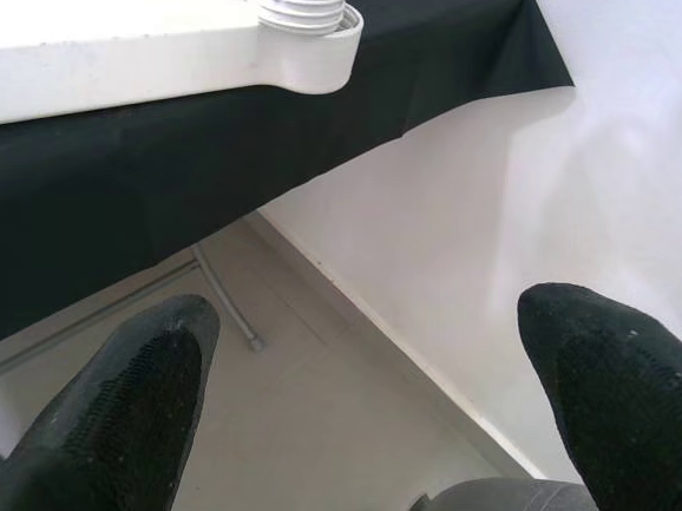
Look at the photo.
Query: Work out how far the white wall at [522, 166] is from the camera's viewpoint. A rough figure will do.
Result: about 57 centimeters
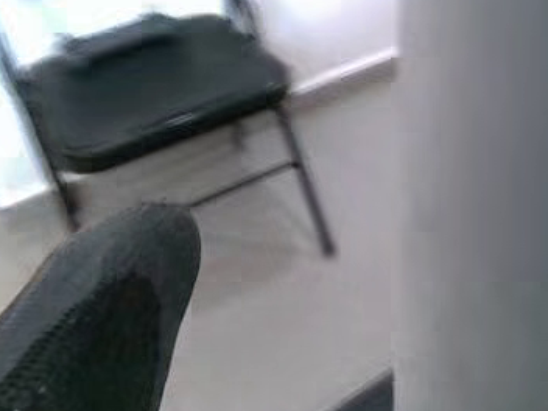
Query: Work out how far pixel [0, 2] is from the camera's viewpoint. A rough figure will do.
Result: about 108 centimeters
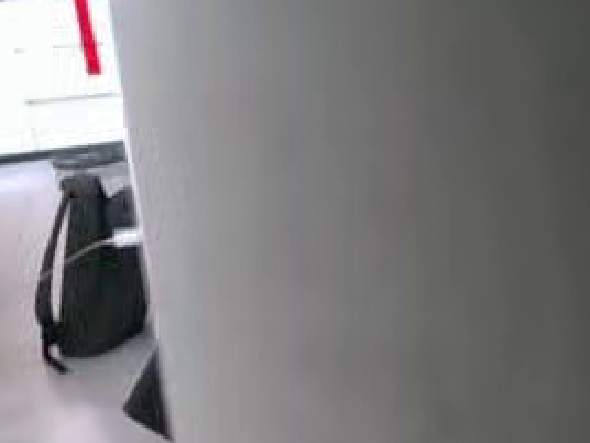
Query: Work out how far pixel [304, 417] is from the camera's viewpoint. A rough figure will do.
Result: about 5 centimeters
